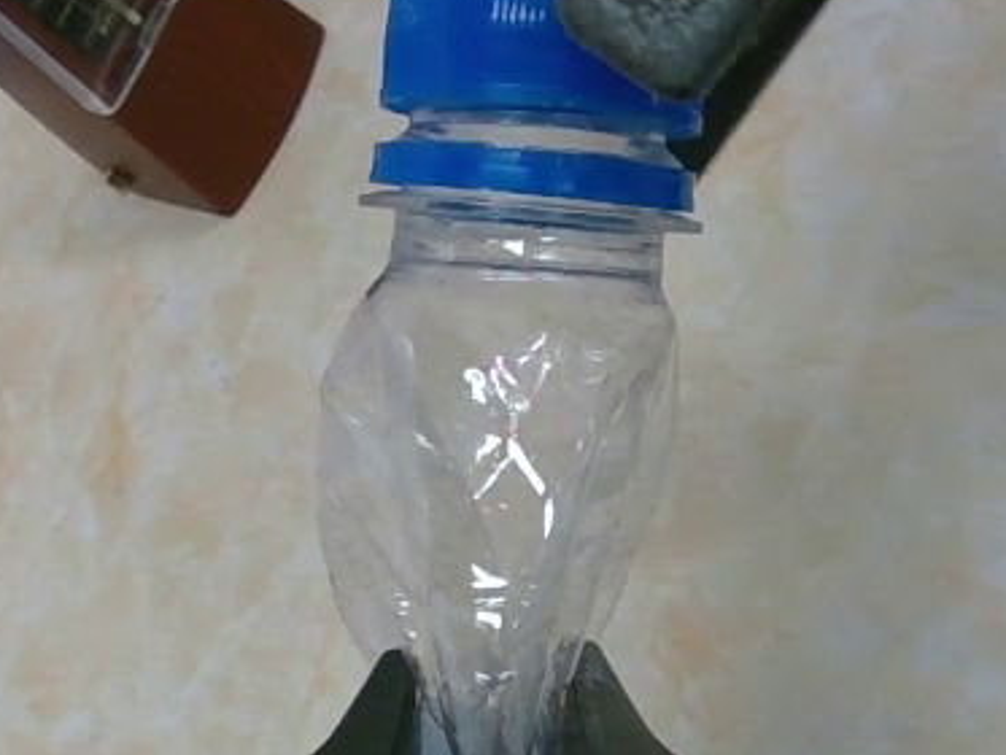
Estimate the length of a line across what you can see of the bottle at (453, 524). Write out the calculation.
Actual size ≈ 3.4 cm
Endpoints: (321, 501), (632, 556)
Size in the image = √((632 - 321)² + (556 - 501)²) = 316 px
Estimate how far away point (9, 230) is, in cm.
58.6
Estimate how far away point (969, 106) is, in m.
0.328
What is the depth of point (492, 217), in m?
0.107
